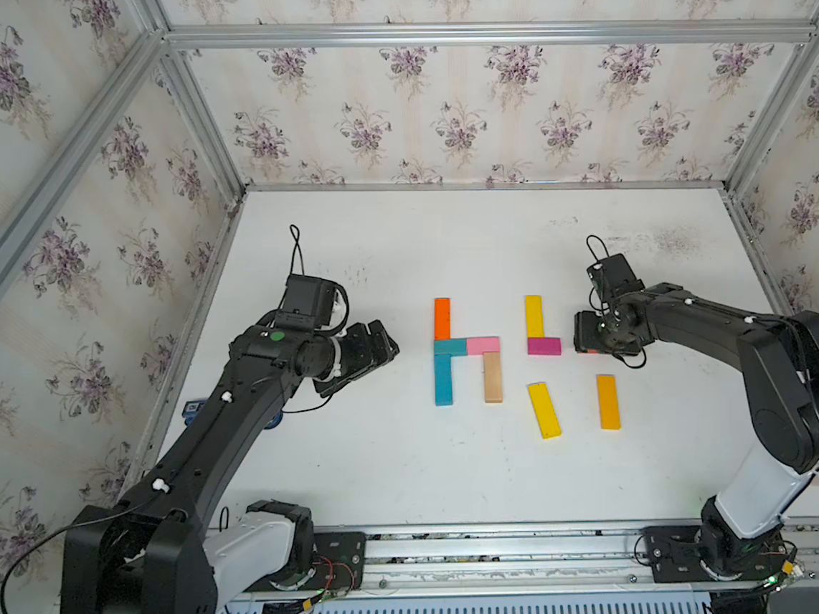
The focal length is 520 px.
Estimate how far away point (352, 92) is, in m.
1.09
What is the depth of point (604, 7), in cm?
96.3
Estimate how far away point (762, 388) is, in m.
0.50
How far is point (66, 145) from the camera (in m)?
0.73
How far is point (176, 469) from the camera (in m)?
0.44
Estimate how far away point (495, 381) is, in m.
0.92
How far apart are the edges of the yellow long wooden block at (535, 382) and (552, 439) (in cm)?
9.5
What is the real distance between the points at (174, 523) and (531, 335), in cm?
66.7
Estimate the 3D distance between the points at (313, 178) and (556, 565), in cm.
92.8
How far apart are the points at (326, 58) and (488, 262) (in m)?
0.52
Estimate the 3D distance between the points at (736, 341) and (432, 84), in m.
0.78
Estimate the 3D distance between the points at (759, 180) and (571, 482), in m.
0.82
